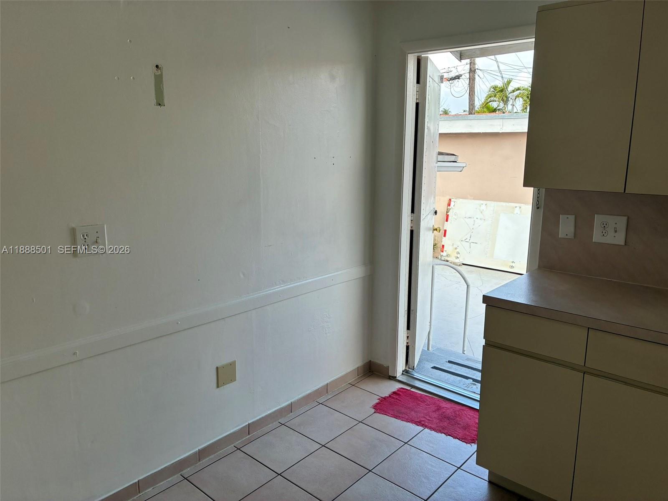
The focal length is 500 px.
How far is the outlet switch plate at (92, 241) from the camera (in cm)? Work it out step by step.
Endpoints: (74, 237), (106, 237)
True span ≈ 12.7 cm
Apparent span = 106 − 74 = 32 px
Distance = focal length × true span ÷ apparent span = 500 × 12.7 ÷ 32 = 198.4 cm
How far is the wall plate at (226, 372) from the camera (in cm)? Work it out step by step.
Endpoints: (235, 360), (217, 388)
True span ≈ 16.6 cm
Apparent span = √((235 − 217)² + (388 − 360)²) = 33 px
Distance = focal length × true span ÷ apparent span = 500 × 16.6 ÷ 33 = 251.5 cm
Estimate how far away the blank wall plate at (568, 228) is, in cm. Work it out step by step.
Endpoints: (567, 214), (566, 238)
True span ≈ 11.7 cm
Apparent span = √((567 − 566)² + (238 − 214)²) = 24 px
Distance = focal length × true span ÷ apparent span = 500 × 11.7 ÷ 24 = 243.8 cm
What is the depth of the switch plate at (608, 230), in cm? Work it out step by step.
Endpoints: (593, 228), (626, 231)
True span ≈ 15.5 cm
Apparent span = √((626 − 593)² + (231 − 228)²) = 33 px
Distance = focal length × true span ÷ apparent span = 500 × 15.5 ÷ 33 = 234.8 cm
